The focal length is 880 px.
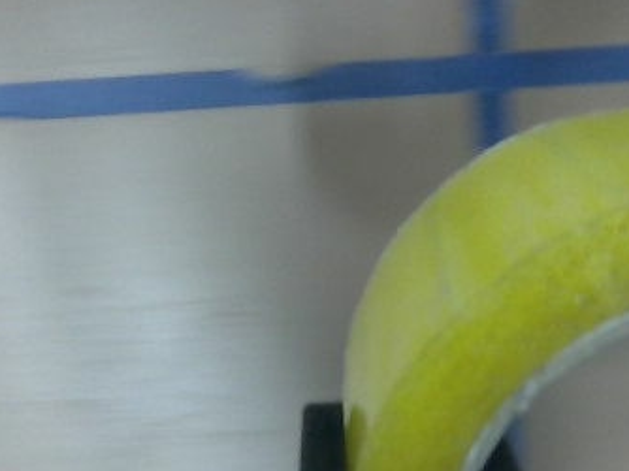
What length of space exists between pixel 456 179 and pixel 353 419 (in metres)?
0.05

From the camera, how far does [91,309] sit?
0.861ft

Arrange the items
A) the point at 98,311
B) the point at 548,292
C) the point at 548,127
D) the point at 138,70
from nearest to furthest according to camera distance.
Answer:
the point at 548,292
the point at 548,127
the point at 138,70
the point at 98,311

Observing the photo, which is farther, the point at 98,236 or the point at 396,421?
the point at 98,236

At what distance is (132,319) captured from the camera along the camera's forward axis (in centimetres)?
26.3

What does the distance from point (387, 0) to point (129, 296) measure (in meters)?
0.11

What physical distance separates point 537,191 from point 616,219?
0.02 meters

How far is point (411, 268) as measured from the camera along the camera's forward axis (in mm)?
144

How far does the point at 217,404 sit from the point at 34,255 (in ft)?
0.23

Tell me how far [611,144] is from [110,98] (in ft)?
0.48

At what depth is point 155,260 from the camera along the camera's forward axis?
25.7 centimetres

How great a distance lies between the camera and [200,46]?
236mm

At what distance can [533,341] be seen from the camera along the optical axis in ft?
0.39

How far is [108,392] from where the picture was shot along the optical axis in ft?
0.89

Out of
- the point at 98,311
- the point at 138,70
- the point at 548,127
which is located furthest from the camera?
the point at 98,311

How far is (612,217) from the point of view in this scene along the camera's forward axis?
114 millimetres

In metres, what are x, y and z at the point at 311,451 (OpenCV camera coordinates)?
(0.000, 0.033, 0.136)

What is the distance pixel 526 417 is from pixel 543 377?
0.522ft

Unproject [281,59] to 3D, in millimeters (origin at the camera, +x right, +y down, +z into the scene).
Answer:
(-9, -47, 236)

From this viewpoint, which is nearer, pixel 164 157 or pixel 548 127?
pixel 548 127

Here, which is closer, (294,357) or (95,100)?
(95,100)

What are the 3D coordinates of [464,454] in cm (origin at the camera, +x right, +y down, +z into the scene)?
(2.1, 3.1, 12.4)

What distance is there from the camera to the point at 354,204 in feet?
0.82
